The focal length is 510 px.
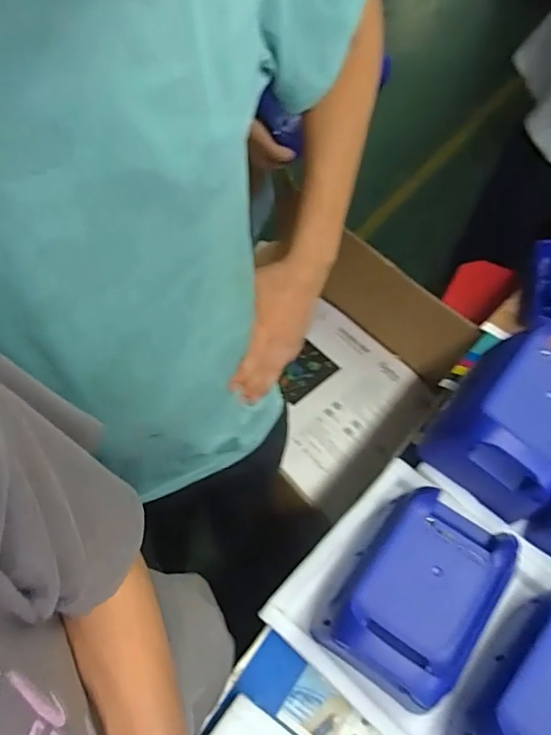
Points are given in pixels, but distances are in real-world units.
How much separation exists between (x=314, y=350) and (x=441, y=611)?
0.719 metres

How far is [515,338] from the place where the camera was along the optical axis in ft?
2.350

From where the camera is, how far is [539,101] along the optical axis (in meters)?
1.133

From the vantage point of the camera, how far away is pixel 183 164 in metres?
0.384

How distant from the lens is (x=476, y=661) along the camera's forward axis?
0.551 m

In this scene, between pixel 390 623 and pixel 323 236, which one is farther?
pixel 323 236

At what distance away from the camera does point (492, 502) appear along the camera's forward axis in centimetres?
66.6

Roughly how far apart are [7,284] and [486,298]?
3.751 ft

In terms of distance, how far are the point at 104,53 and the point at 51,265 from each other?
13.3cm

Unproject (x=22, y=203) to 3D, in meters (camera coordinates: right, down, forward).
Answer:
(-0.161, -0.098, 0.340)

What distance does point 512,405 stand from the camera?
636 mm

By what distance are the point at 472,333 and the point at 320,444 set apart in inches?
14.12

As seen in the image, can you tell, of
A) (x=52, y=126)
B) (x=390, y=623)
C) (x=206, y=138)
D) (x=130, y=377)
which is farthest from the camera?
(x=390, y=623)

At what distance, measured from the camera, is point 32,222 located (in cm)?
35.0

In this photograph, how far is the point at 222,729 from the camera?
515 mm

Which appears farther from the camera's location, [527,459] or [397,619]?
[527,459]

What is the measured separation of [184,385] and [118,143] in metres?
0.224

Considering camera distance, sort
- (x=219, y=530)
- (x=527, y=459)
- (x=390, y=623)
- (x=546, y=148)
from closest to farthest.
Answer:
(x=390, y=623) < (x=527, y=459) < (x=219, y=530) < (x=546, y=148)

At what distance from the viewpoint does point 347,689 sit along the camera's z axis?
57.4 centimetres

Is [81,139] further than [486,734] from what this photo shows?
No

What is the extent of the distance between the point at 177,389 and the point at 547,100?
1.030 meters

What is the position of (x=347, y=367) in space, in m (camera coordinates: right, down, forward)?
(0.160, 0.017, 1.165)

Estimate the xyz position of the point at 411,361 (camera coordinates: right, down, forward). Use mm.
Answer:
(293, 4, 1131)
